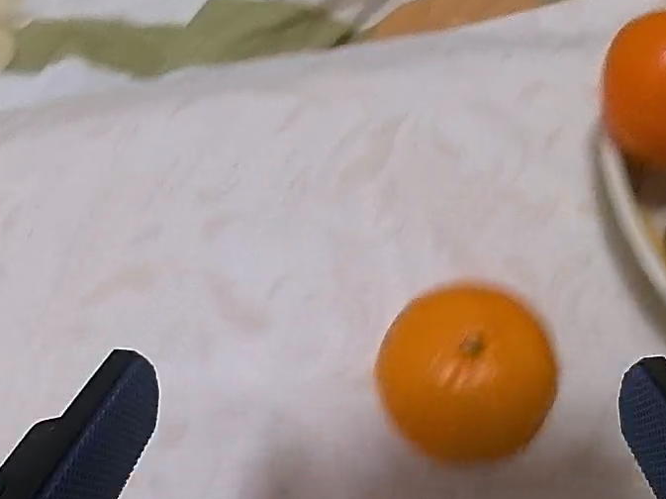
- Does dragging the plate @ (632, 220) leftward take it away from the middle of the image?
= no
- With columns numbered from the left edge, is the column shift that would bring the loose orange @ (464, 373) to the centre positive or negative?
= negative
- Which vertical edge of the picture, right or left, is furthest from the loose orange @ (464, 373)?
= left
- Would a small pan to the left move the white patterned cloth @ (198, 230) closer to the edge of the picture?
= no
